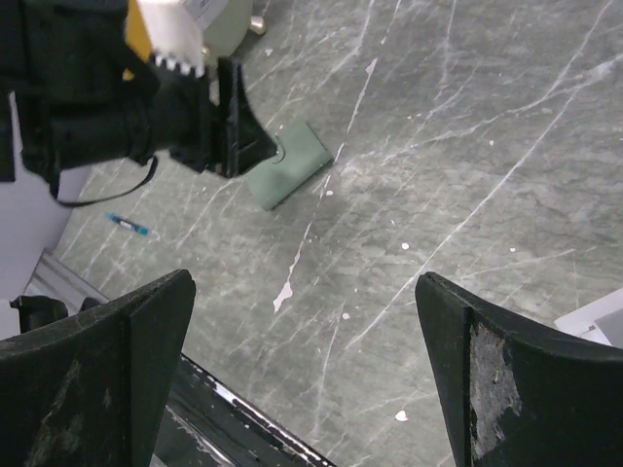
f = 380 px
### From where this photo was taken, how far away is the point at (593, 304)? Tell me briefly.
254 mm.

### From where this photo was taken, how far away is the point at (449, 363)? Tell me briefly.
111 mm.

### From where this photo was taken, how far away is the point at (604, 280)? Tell me briefly.
302 mm.

### From where this photo was taken, how far away is the point at (414, 146)? Tell me briefly.
411 mm.

